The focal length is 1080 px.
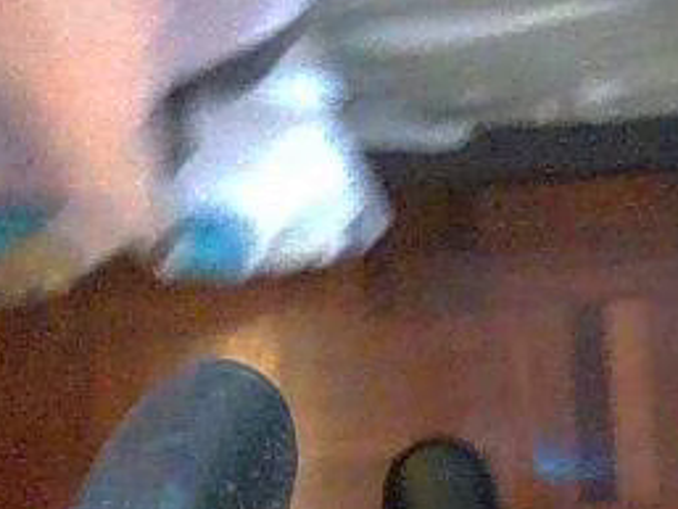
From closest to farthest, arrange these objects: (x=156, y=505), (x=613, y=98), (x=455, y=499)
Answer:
(x=156, y=505)
(x=613, y=98)
(x=455, y=499)

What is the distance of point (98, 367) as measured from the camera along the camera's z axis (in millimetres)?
693

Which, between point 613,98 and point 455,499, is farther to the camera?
point 455,499

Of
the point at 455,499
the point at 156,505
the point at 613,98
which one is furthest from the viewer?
the point at 455,499

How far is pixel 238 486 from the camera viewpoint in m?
0.082

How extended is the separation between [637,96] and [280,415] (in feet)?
1.153

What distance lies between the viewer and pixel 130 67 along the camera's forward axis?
0.222m

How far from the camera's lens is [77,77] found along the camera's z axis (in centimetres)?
22.0

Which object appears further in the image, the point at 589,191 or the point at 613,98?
the point at 589,191

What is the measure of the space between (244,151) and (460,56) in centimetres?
11.3

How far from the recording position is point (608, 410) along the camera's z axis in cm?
66.5

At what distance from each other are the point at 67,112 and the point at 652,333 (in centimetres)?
51.6

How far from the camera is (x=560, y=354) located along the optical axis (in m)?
0.674

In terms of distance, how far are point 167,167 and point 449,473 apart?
1.397 ft

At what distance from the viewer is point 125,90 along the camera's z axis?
0.738 ft

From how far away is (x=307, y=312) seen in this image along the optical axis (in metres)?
0.692

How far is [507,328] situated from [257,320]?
16.1 centimetres

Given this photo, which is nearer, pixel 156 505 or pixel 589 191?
pixel 156 505

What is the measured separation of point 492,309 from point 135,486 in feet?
2.020

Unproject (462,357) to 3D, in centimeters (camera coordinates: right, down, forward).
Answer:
(8.0, 6.7, 68.0)

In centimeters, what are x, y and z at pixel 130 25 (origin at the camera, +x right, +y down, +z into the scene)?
(-4.0, -4.4, 21.6)

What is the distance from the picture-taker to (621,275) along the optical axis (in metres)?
0.672

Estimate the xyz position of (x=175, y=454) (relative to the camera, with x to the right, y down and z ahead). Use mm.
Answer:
(-12, 15, 80)
